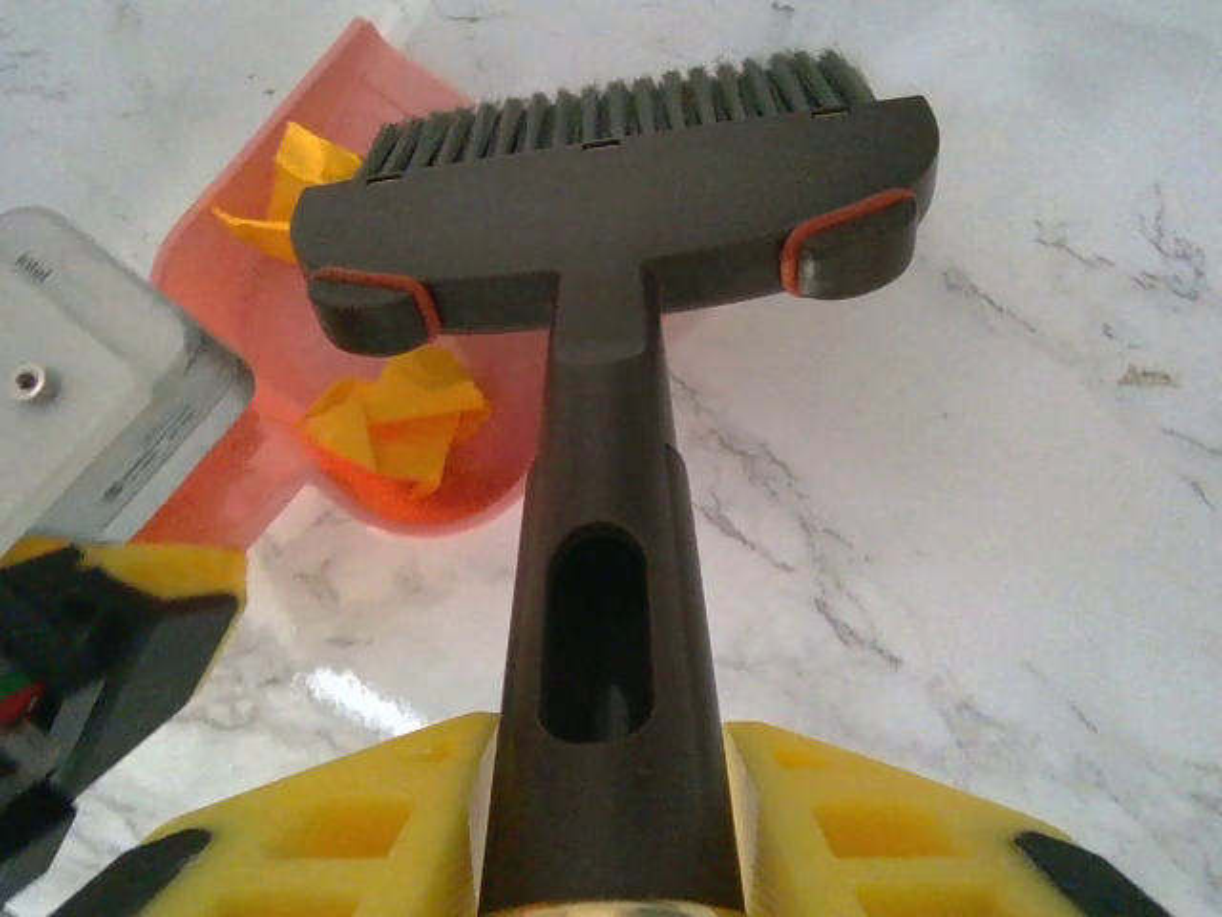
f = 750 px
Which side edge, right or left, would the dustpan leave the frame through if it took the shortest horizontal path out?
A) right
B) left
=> B
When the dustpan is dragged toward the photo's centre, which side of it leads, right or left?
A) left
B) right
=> B
